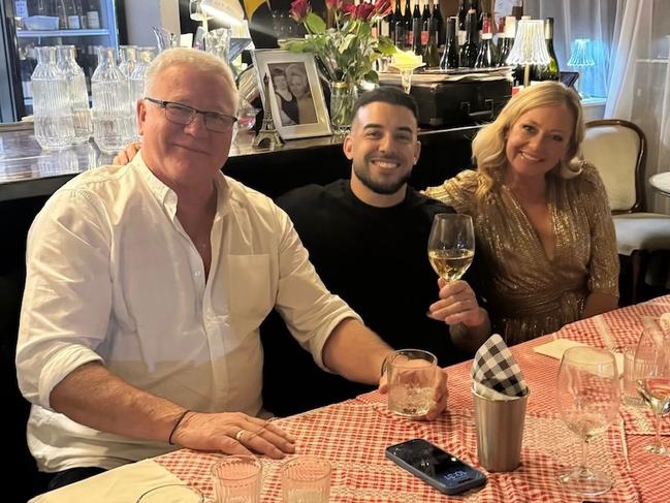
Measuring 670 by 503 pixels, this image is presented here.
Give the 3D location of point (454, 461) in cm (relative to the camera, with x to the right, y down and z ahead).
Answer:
(20, 34, 123)

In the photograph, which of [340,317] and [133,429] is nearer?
[133,429]

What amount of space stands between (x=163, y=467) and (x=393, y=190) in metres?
1.26

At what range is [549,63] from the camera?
428 centimetres

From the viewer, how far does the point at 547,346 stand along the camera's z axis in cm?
174

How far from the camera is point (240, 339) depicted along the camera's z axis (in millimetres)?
1776

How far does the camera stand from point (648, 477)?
121 centimetres

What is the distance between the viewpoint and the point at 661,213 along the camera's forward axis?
15.5 ft

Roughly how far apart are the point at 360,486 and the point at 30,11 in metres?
4.19

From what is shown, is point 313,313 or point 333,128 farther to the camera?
point 333,128

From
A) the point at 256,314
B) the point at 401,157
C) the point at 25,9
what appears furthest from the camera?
the point at 25,9

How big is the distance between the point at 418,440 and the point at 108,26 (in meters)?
3.74

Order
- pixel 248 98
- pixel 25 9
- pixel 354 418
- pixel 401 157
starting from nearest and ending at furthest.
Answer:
1. pixel 354 418
2. pixel 401 157
3. pixel 248 98
4. pixel 25 9

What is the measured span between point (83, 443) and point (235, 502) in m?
0.69

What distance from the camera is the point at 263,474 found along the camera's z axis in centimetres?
121

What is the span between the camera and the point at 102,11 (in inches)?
172

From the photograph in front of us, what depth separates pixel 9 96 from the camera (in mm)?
4353

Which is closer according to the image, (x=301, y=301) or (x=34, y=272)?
(x=34, y=272)

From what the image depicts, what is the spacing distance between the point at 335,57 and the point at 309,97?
0.18 m

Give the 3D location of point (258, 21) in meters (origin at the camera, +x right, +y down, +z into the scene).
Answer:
(-0.40, -1.22, 3.98)

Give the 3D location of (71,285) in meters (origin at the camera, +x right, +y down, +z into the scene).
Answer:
(-0.54, 0.07, 1.54)

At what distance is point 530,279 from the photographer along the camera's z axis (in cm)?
239

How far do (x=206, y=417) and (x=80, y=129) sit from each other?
1470 mm
